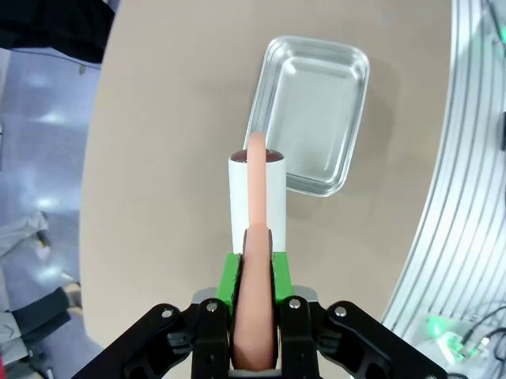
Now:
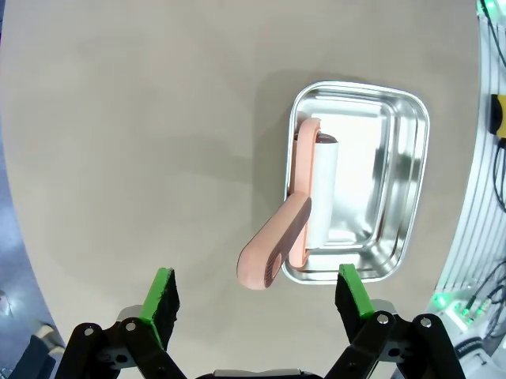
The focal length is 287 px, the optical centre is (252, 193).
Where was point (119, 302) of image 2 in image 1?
[136, 196]
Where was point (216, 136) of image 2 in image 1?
[233, 80]
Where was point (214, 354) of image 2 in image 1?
[189, 267]
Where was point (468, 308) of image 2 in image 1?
[462, 343]
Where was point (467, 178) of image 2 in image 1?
[438, 150]
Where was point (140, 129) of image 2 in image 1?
[190, 70]
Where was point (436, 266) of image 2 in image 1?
[405, 237]
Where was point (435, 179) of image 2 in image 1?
[400, 142]
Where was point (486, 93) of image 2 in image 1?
[498, 113]
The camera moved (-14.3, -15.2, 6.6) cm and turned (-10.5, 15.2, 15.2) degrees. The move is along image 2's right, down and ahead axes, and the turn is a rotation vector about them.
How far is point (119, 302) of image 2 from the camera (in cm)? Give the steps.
Match in image 1: (136, 196)
Lens distortion: too large to triangulate
Estimated depth ≈ 33.9 cm
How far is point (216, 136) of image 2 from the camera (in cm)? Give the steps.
Match in image 1: (233, 80)
Lens distortion: too large to triangulate
Estimated depth ≈ 27.1 cm
